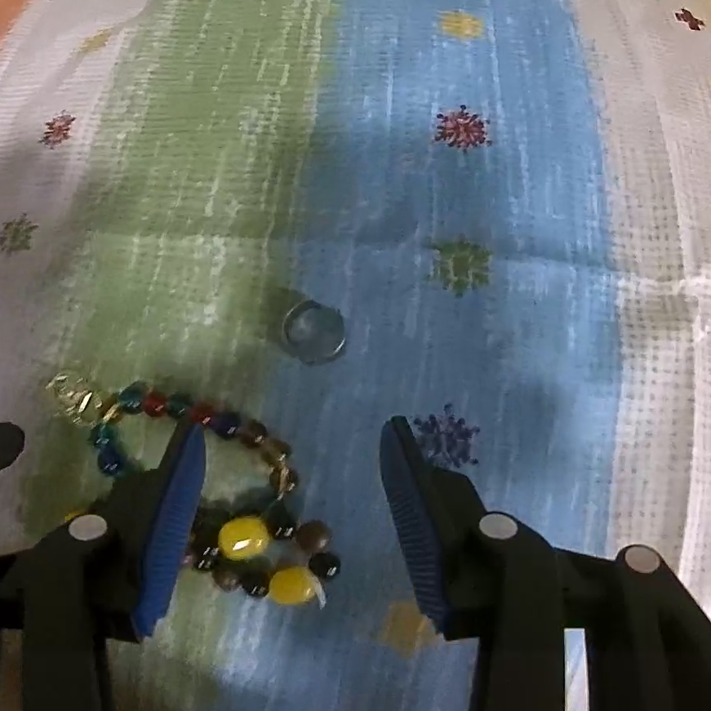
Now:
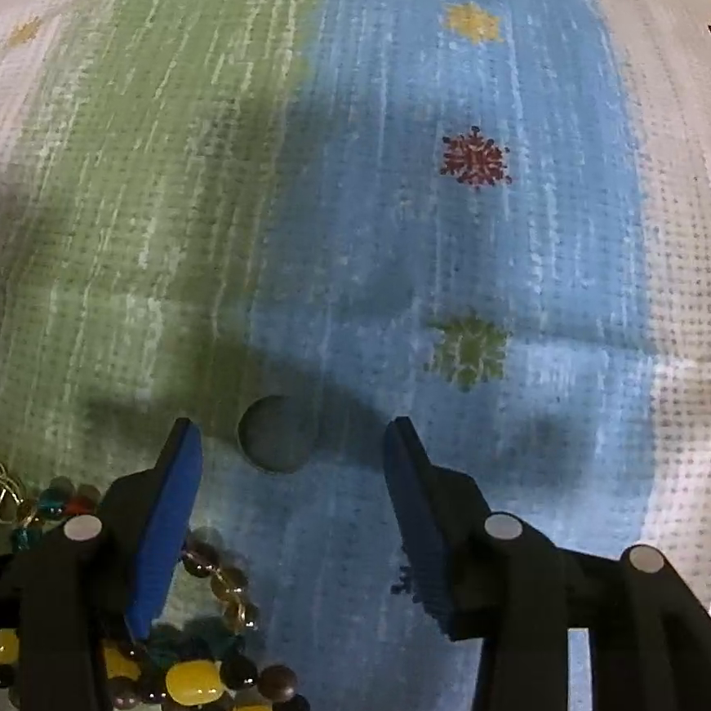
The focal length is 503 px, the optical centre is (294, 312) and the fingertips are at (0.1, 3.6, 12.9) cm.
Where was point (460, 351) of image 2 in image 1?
[453, 266]
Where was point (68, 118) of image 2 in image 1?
[141, 110]
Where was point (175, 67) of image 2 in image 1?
[227, 69]
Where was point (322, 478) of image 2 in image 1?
[350, 367]
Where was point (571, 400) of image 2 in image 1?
[545, 303]
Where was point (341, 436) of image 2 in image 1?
[364, 334]
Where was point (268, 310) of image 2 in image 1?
[306, 241]
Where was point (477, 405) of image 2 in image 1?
[469, 307]
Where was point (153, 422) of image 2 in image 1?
[216, 330]
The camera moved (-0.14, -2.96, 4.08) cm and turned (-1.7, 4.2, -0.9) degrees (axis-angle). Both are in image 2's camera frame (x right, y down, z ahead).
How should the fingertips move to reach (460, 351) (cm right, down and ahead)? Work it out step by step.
Match in image 1: (453, 266)
Lens distortion: small
Corrected for the turn = (453, 266) rotated by (1.7, -4.2, 0.9) degrees = (415, 254)
Shift in y = 254 − 351 = -97 px
Pixels from centre = 254 − 312 = -58 px
Depth = (focal length × move down − pixels from centre × move ahead) / shift = (503 × (-2.96) − (-58) × 4.08) / (-97) = (-1488.88 − (-236.64)) / (-97) = -1252.24 / (-97) = 12.9 cm
Right of the camera = (x − centre x) × depth / focal length = (460 − 294) × 12.9 / 503 = 4.3 cm
Down from the camera = (y − centre y) × depth / focal length = (351 − 312) × 12.9 / 503 = 1.0 cm
Offset = (right, down, depth) − fingertips = (4.3, 1.0, 12.9) − (0.1, 3.6, 12.9) = (4.2, -2.6, 0.0) cm
Is that point where the fingertips would close? no
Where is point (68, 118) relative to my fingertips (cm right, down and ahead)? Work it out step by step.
Match in image 1: (141, 110)
Lens distortion: large, but it has little effect on this depth
Corrected for the turn = (141, 110) rotated by (1.7, -4.2, 0.9) degrees = (101, 84)
Shift in y = 84 − 118 = -34 px
Pixels from centre = 84 − 312 = -228 px
Depth = (focal length × move down − pixels from centre × move ahead) / shift = (503 × (-2.96) − (-228) × 4.08) / (-34) = (-1488.88 − (-930.24)) / (-34) = -558.64 / (-34) = 16.4 cm
Right of the camera ≈ -8.4 cm
Down from the camera ≈ -7.3 cm
Offset = (right, down, depth) − fingertips = (-8.4, -7.3, 16.4) − (0.1, 3.6, 12.9) = (-8.5, -10.9, 3.5) cm
Is that point where the fingertips would close? no
